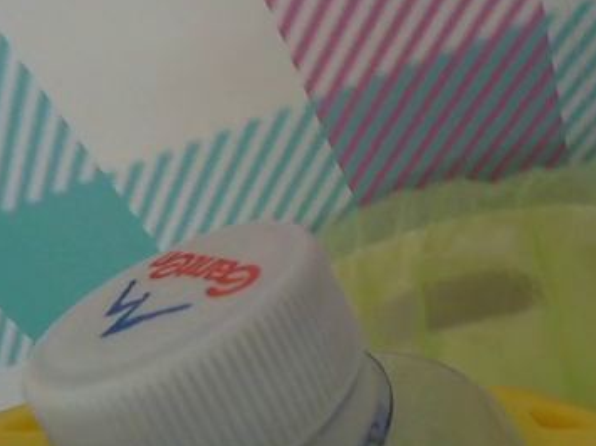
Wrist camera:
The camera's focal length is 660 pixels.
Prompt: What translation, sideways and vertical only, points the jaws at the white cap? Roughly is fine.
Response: left: 1 centimetre / up: 3 centimetres

